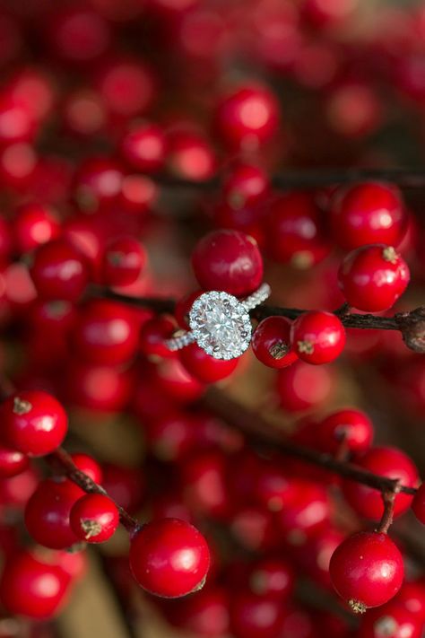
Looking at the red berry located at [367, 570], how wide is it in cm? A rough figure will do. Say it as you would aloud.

one centimetre

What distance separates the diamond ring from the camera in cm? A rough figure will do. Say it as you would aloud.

thirteen centimetres

